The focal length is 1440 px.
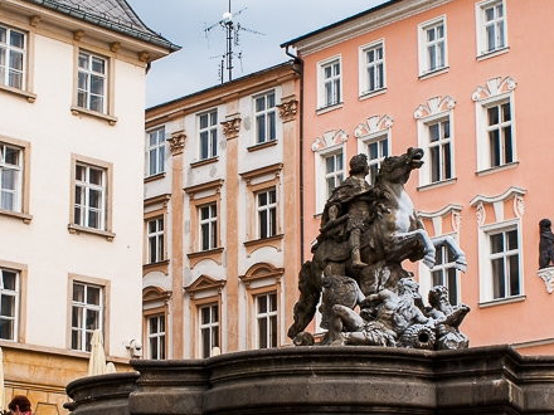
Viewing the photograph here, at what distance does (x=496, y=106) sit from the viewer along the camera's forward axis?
120 feet

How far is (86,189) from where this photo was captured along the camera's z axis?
1443 inches

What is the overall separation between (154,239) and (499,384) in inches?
1269

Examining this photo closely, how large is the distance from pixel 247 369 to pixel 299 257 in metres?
25.7

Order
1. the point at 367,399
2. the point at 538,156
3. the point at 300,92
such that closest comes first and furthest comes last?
the point at 367,399
the point at 538,156
the point at 300,92

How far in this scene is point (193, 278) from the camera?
44291 mm

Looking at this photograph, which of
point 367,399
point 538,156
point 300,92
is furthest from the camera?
point 300,92

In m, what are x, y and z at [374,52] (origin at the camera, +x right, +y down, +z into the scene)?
(2.70, -4.29, 40.19)

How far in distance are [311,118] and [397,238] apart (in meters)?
24.1

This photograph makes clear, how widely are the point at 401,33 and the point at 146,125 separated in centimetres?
1145

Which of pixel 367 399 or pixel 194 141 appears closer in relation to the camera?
pixel 367 399

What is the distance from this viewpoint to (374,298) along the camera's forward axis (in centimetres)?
1737

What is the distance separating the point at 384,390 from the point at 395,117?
79.8ft

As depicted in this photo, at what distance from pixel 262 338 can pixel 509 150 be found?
10003 mm

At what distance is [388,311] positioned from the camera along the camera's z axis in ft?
56.8

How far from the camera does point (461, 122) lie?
1465 inches

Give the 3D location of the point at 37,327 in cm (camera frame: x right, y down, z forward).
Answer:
(-573, 287, 3433)

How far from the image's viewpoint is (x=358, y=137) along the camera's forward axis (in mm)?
39699

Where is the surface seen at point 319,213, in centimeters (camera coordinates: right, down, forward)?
(117, 16, 4006)

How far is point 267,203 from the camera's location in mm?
42648

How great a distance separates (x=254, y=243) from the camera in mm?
42368

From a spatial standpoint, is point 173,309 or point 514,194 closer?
point 514,194
